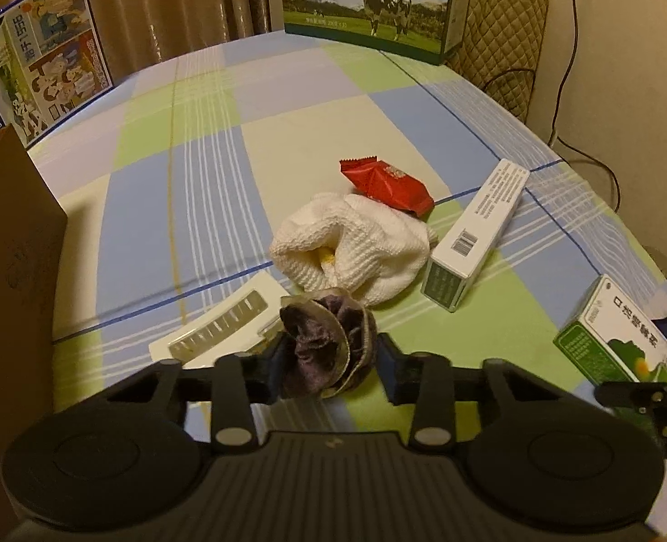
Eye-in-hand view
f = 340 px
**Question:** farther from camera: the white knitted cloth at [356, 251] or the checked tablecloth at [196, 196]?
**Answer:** The checked tablecloth.

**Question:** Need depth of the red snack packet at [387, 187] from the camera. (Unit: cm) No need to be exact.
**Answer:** 22 cm.

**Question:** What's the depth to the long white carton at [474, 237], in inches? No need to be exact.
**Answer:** 7 in.

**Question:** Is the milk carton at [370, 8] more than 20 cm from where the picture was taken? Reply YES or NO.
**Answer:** YES.

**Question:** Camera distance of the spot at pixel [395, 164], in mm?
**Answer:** 275 mm.

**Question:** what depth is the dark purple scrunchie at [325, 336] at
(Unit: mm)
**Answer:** 139 mm.

